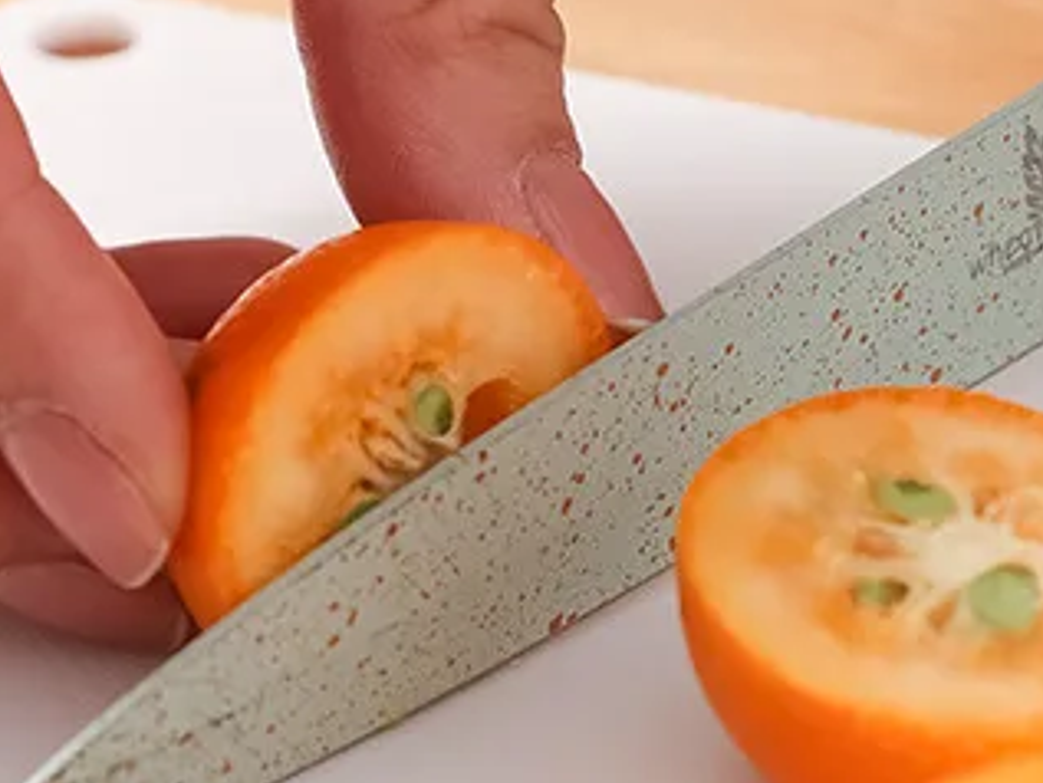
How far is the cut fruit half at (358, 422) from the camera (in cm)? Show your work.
Opposite edges: (167, 572), (585, 283)
Actual size ≈ 3.1 cm
Apparent size = sqrt((585 - 167)^2 + (572 - 283)^2) = 508 px
Focal length ≈ 6770 px
Depth = focal length * actual size / apparent size = 6770 * 3.1 / 508 = 41.3 cm
